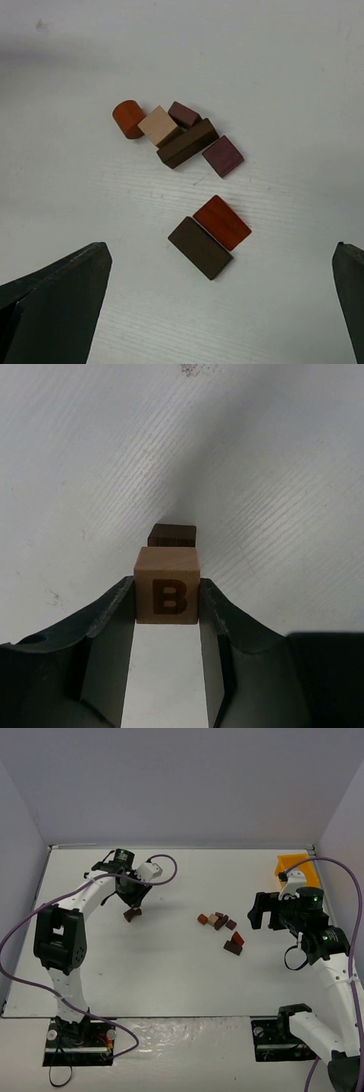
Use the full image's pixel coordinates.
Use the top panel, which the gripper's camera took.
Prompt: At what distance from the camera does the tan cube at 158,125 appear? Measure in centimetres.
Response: 36.9 cm

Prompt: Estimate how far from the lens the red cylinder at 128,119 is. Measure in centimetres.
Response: 38.2 cm

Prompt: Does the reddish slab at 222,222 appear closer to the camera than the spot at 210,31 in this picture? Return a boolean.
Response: true

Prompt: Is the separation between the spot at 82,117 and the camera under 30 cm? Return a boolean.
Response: false

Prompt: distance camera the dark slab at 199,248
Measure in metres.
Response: 0.351 m

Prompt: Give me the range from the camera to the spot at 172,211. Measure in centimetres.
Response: 37.9 cm

